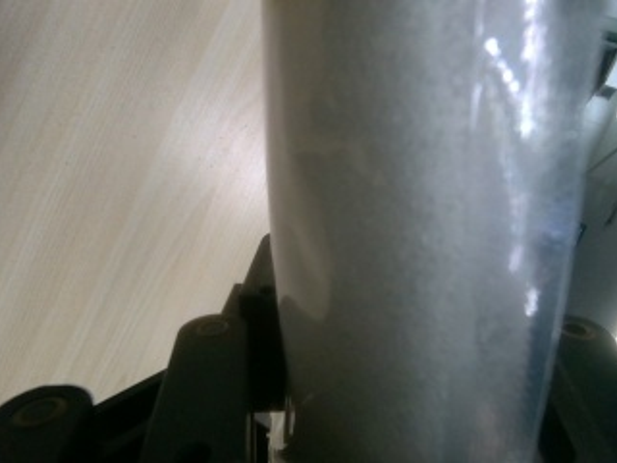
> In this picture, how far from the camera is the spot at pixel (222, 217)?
The camera is 326 millimetres from the spot at pixel (222, 217).
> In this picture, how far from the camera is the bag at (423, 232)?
The camera is 57 millimetres from the bag at (423, 232).
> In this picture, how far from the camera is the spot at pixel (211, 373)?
The camera is 65 millimetres from the spot at pixel (211, 373).
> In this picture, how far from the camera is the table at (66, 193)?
The camera is 197 millimetres from the table at (66, 193).
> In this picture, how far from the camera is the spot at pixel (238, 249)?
The camera is 373 millimetres from the spot at pixel (238, 249).
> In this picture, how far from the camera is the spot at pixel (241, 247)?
The camera is 377 millimetres from the spot at pixel (241, 247).
